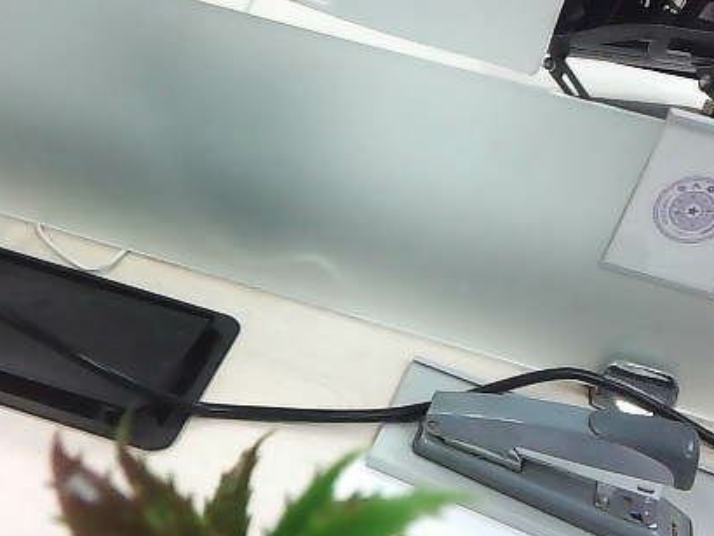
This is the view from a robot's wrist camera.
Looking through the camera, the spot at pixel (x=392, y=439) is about 15.7 inches away.
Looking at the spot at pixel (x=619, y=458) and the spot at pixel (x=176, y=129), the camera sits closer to the spot at pixel (x=619, y=458).
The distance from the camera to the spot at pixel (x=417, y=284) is 18.3 inches.
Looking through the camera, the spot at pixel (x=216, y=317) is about 17.8 inches away.
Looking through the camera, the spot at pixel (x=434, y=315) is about 18.6 inches away.
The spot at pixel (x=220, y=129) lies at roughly 17.6 inches from the camera.
